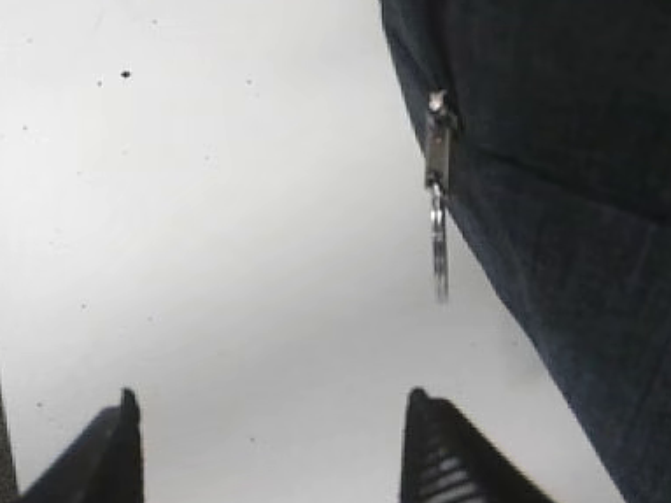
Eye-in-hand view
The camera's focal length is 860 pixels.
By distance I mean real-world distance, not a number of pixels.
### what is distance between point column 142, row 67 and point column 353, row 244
Estimated: 12.5 centimetres.

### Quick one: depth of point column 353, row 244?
26.3 centimetres, roughly.

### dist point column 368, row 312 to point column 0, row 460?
About 107.5 centimetres, straight-line.

